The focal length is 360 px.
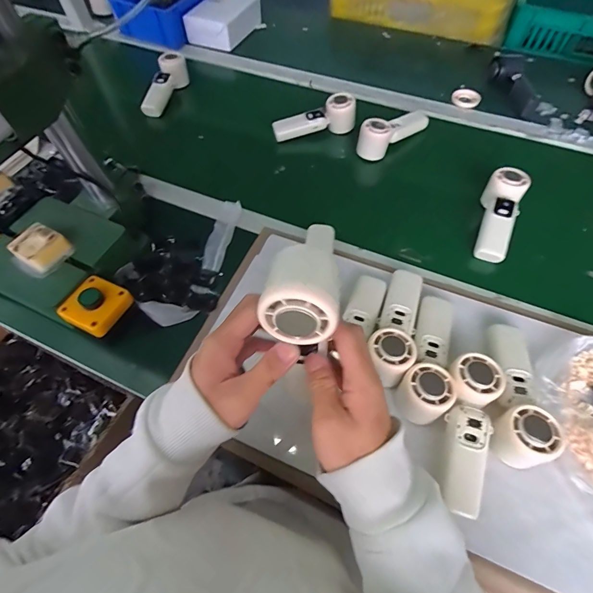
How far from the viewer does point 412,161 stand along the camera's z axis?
702 mm

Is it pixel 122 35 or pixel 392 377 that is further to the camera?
pixel 122 35

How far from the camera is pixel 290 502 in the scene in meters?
0.476

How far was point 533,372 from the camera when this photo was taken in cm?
42.4

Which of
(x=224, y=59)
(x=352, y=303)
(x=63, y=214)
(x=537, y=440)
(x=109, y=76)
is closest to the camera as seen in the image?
(x=537, y=440)

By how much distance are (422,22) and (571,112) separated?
0.471m

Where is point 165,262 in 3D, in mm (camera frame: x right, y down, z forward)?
(-202, -52, 547)

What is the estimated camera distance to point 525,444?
1.190 ft

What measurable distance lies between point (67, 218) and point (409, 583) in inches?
23.93

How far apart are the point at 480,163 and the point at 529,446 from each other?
54.8 cm

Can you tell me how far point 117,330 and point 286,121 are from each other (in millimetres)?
495

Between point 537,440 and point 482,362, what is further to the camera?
point 482,362

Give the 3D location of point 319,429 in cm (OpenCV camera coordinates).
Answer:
(1.7, 9.7, 25.8)

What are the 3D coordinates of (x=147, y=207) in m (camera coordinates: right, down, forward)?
(-0.254, -0.152, 0.608)

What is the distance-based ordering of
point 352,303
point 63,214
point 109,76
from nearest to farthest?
point 352,303 → point 63,214 → point 109,76

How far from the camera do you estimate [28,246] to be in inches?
18.99

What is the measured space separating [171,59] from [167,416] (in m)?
0.804

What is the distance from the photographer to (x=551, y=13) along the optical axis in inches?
33.98

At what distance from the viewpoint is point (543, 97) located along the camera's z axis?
767 mm

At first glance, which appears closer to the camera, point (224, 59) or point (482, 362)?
point (482, 362)

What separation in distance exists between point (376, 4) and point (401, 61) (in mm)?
230

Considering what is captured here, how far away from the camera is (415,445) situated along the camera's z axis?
422 mm

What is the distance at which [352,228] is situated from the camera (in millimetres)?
726
